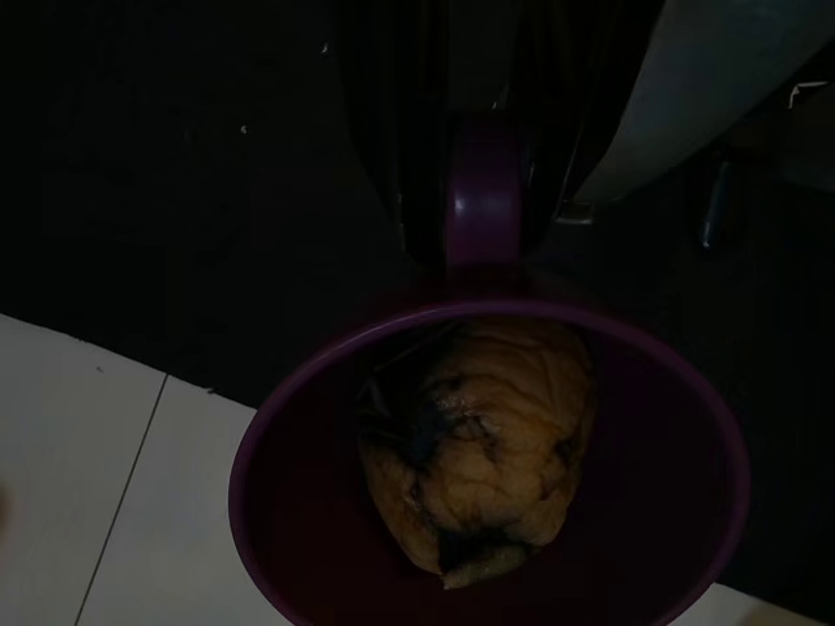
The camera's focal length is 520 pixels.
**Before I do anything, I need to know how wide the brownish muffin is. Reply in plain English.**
The brownish muffin: about 5.5 centimeters.

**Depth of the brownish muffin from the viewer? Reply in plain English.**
Approximately 10.2 centimeters.

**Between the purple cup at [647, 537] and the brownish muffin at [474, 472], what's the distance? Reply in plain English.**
Around 5.0 centimeters, point to point.

